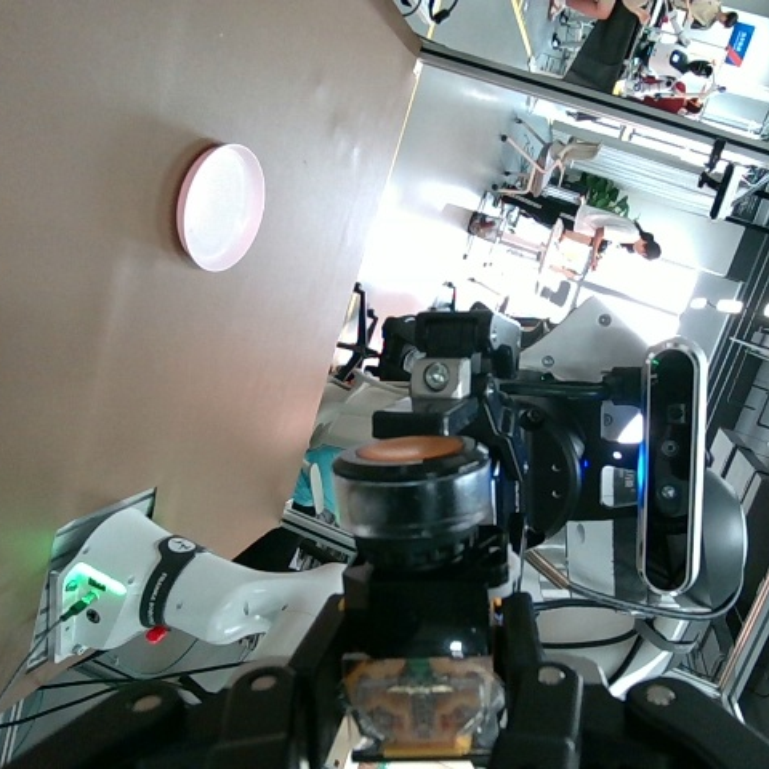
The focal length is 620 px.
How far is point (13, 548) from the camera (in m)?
0.740
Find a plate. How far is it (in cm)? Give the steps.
Location: (223, 188)
Endpoints: (220, 146), (220, 269)
Span in pixels = 269 - 146 = 123 px
Actual span ≈ 17.6 cm
Depth = focal length * actual span / span in pixels = 620 * 17.6 / 123 = 88.7 cm
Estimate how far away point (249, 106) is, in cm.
86.2
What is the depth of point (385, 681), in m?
0.132
